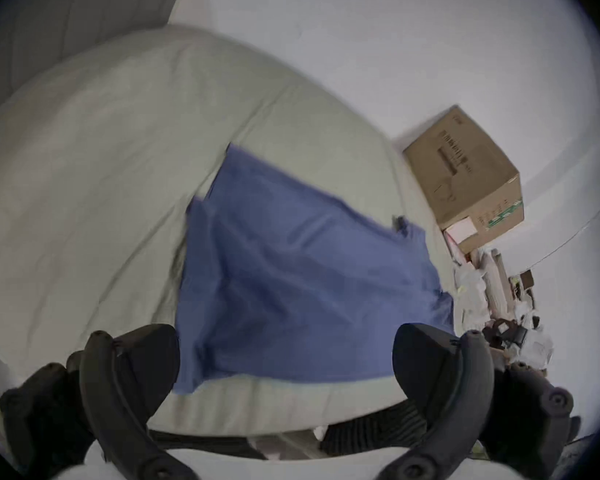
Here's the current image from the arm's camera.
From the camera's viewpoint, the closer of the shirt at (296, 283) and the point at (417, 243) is the shirt at (296, 283).
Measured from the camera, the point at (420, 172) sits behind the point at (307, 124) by 551 millimeters.
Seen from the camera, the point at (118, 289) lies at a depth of 133 millimeters.
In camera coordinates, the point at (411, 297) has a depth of 390 millimeters.
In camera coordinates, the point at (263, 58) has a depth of 613 millimeters.
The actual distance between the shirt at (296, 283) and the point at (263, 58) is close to 871 millimeters.
